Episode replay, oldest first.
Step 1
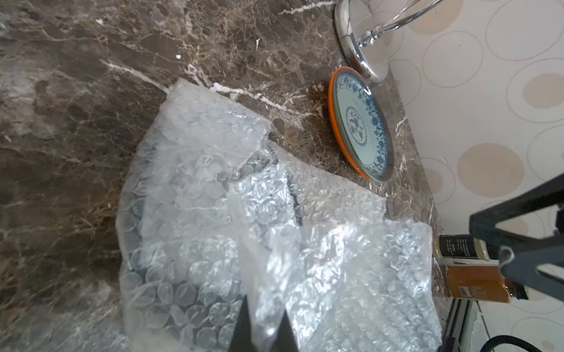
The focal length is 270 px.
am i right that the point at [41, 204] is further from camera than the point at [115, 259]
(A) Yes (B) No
(B)
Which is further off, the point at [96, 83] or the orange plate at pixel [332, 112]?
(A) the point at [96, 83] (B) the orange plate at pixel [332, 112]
(B)
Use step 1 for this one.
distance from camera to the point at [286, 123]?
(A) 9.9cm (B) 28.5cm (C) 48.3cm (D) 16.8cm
(B)
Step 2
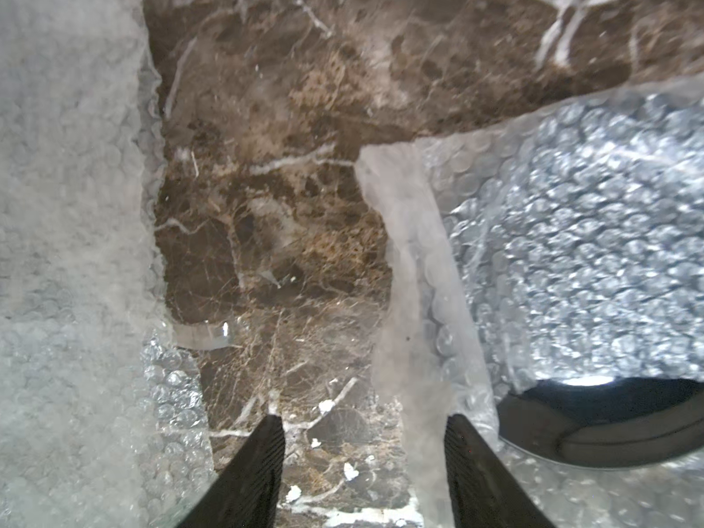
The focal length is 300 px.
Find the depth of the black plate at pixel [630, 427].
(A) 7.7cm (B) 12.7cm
(B)
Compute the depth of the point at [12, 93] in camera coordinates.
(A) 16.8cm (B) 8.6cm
(A)
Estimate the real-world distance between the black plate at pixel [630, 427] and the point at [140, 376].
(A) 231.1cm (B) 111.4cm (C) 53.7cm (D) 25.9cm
(D)
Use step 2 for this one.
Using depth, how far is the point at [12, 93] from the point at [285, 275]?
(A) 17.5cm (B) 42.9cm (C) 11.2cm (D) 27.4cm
(A)
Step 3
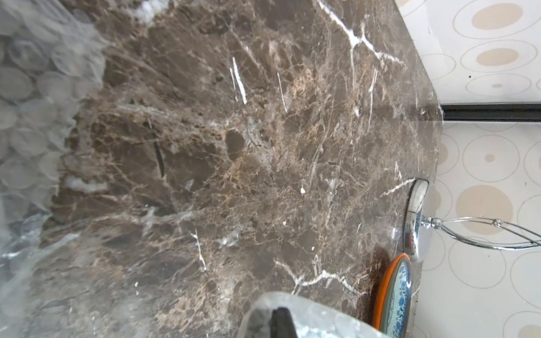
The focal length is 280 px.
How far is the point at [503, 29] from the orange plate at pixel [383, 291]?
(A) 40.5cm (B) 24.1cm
(A)
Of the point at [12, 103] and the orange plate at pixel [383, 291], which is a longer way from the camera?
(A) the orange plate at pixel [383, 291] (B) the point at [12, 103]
(A)
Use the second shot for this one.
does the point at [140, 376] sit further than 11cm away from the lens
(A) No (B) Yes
(B)
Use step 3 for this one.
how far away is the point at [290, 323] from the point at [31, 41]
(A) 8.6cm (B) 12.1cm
(B)
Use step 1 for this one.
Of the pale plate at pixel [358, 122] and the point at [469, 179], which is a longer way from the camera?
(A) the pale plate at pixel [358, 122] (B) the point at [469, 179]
(B)
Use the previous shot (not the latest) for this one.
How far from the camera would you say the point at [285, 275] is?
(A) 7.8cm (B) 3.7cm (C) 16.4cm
(C)
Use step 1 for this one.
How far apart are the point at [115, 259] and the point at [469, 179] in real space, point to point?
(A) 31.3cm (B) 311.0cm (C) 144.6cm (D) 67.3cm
(D)
